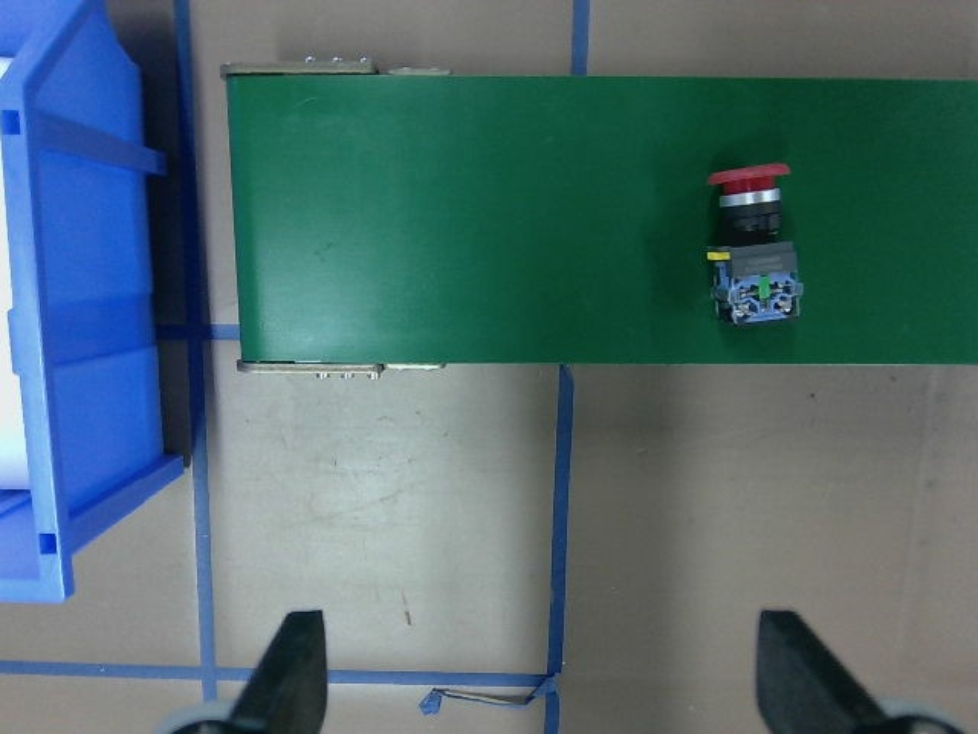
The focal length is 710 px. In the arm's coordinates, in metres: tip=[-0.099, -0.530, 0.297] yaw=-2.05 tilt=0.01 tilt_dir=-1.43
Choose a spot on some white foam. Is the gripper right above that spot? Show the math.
White foam: at (11, 442)
Spot straight below the gripper: (512, 407)
Offset right in the image ~ -0.312 m
Offset up in the image ~ -0.012 m
Image right, in the arm's axes = (cos(yaw), sin(yaw)) = (cos(-2.05), sin(-2.05)) = (-0.461, -0.887)
Image up, in the arm's axes = (-sin(yaw), cos(yaw)) = (0.887, -0.461)
Move = offset right * image right + offset up * image up = -0.312 * (-0.461, -0.887) + (-0.012) * (0.887, -0.461) = (0.133, 0.282) m
Target = tip + move = (-0.099, -0.530) + (0.133, 0.282) = (0.034, -0.248) m
Distance to move = sqrt(0.133**2 + 0.282**2) = 0.312 m
Lined up (within 0.02 m)? 0.312 >= 0.02, so no
